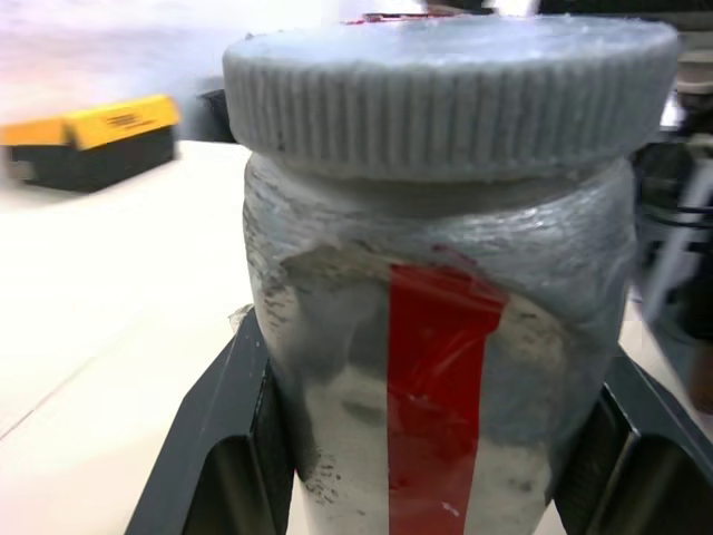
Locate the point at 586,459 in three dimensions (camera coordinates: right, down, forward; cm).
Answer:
(3.3, 2.8, 6.3)

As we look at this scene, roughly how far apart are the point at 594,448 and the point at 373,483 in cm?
3.2

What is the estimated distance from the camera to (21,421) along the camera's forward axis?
250 mm

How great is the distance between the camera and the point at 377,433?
0.058 meters

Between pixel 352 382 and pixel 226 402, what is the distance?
19 millimetres

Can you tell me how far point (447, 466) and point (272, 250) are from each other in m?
0.037

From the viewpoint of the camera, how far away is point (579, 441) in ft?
0.210

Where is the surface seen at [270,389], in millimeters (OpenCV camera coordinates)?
(-13, 18, 64)

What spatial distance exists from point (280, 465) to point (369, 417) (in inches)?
0.82

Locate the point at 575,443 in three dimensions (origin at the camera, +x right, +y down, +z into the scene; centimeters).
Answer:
(3.2, 2.5, 6.3)

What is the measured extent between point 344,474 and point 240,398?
0.063 feet

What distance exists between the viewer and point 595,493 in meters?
0.062

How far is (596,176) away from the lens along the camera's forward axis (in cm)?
5.4

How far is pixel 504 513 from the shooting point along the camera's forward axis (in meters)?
0.065

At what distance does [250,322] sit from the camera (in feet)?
0.248

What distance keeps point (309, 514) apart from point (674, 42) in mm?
88

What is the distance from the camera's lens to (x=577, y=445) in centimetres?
6.4

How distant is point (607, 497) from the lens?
2.38 inches
